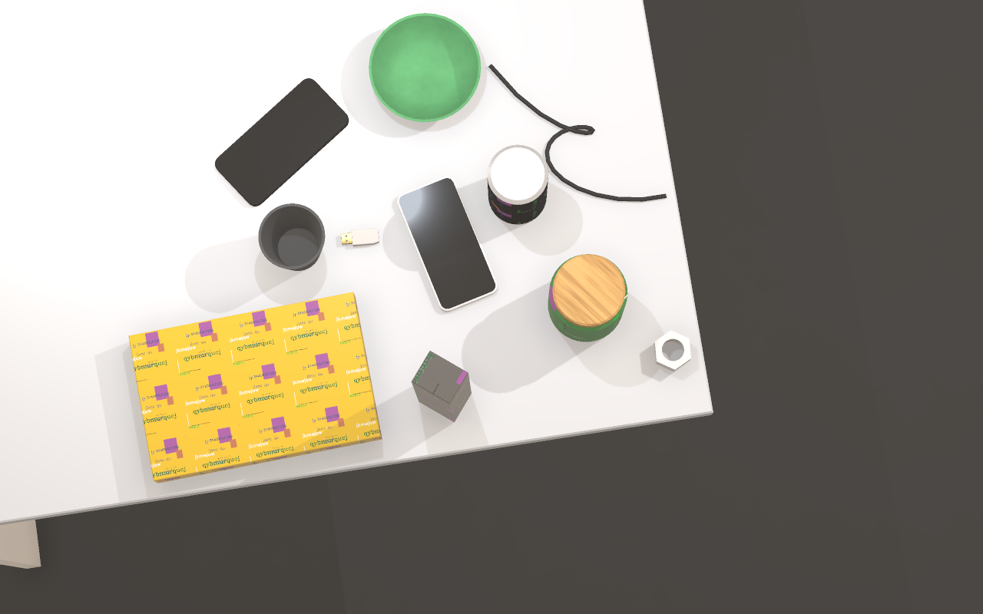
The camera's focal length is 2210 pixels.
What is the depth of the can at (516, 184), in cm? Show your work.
Physical size ≈ 6.4 cm
Edges: (488, 184), (547, 184)
Size in the image = 547 - 488 = 59 px
Distance from the camera = focal length × physical size / size in the image = 2210 × 6.4 / 59 = 239.7 cm
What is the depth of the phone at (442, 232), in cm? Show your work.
Physical size ≈ 14.4 cm
Edges: (423, 185), (471, 302)
Size in the image = √((471 - 423)² + (302 - 185)²) = 126 px
Distance from the camera = focal length × physical size / size in the image = 2210 × 14.4 / 126 = 252.6 cm
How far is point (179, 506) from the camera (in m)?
3.11
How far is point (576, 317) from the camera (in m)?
2.37
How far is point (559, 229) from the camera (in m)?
2.50
